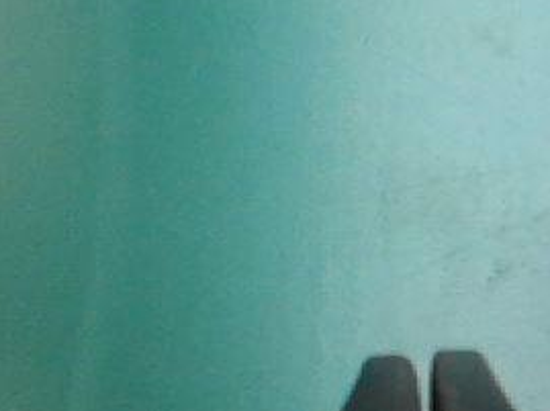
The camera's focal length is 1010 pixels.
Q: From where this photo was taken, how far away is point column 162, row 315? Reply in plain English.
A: Point column 162, row 315 appears at a camera distance of 31 centimetres.
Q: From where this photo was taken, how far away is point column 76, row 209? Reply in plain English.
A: Point column 76, row 209 appears at a camera distance of 31 centimetres.
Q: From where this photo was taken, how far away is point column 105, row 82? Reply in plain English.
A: Point column 105, row 82 appears at a camera distance of 32 centimetres.
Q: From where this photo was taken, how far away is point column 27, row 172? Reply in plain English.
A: Point column 27, row 172 appears at a camera distance of 31 centimetres.
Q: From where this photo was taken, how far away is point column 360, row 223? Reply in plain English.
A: Point column 360, row 223 appears at a camera distance of 30 centimetres.
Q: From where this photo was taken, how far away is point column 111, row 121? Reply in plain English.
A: Point column 111, row 121 appears at a camera distance of 31 centimetres.
